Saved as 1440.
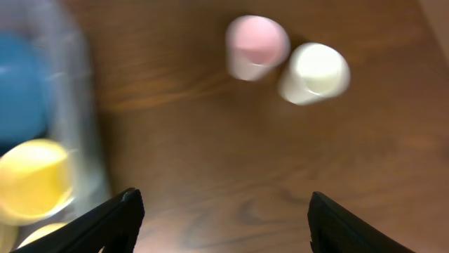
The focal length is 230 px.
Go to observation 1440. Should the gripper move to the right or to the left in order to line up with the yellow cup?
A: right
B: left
B: left
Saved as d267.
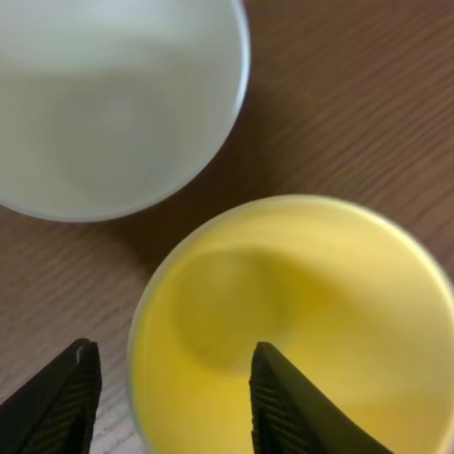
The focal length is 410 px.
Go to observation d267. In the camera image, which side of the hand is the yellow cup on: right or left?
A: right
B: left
A: right
